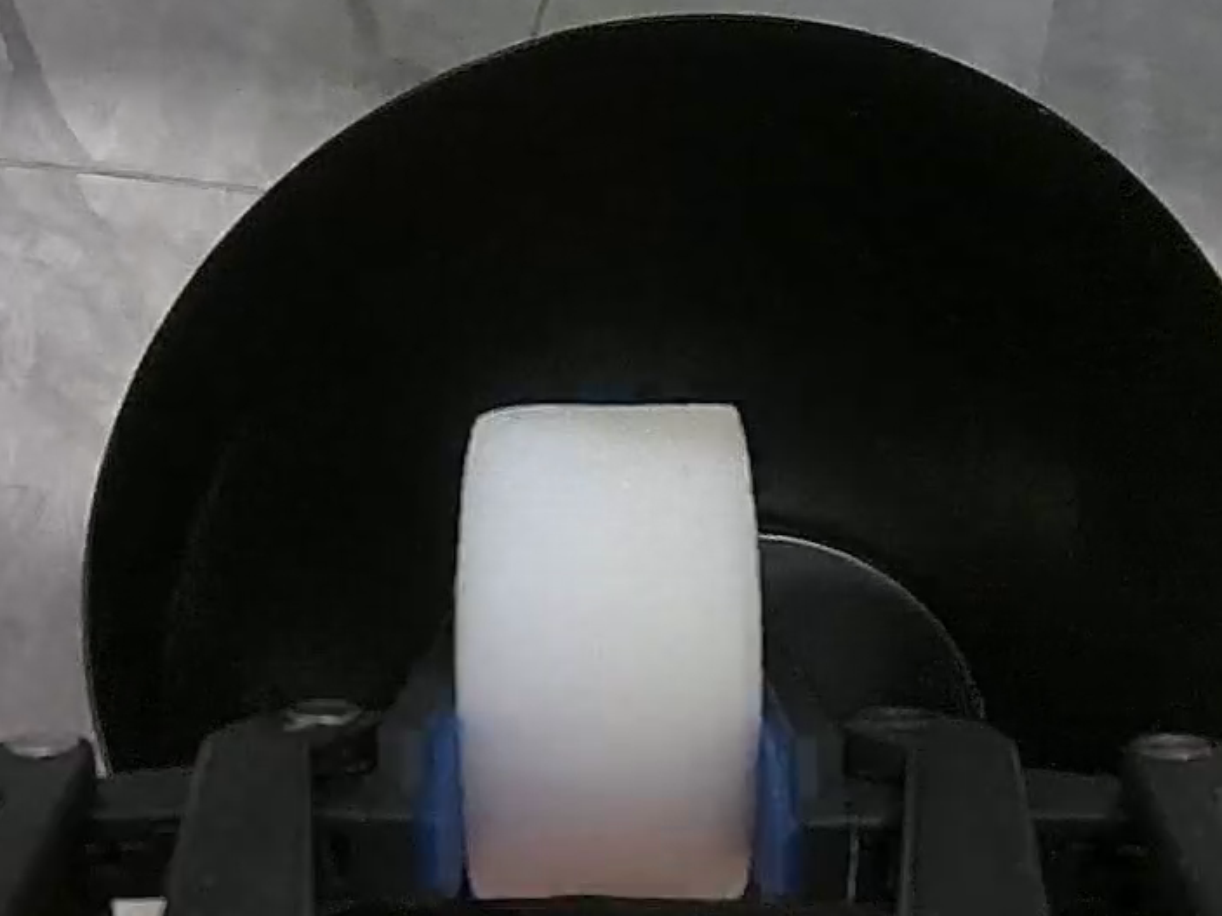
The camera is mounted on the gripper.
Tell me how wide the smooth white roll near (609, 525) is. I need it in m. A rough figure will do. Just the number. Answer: 0.03
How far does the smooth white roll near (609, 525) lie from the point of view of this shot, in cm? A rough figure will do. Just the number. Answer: 12
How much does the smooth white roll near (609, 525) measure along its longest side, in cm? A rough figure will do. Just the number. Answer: 5
